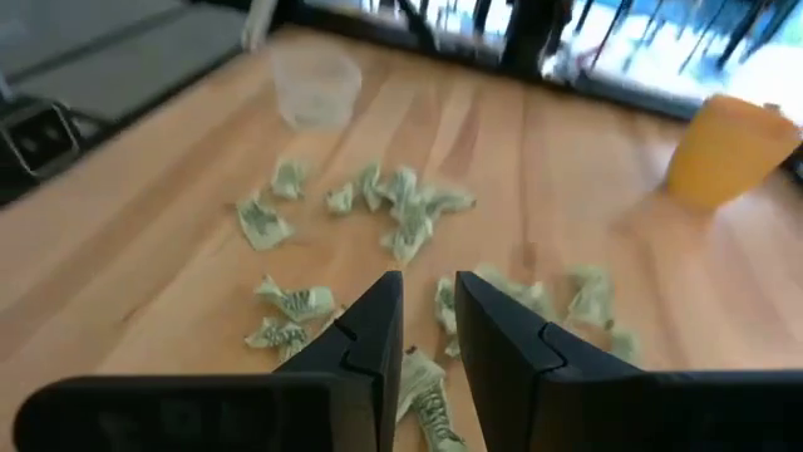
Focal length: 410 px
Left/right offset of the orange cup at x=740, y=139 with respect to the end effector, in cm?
I'd say 30.5 cm to the right.
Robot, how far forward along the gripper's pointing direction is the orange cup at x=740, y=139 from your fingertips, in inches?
That'd be 11.1 in.
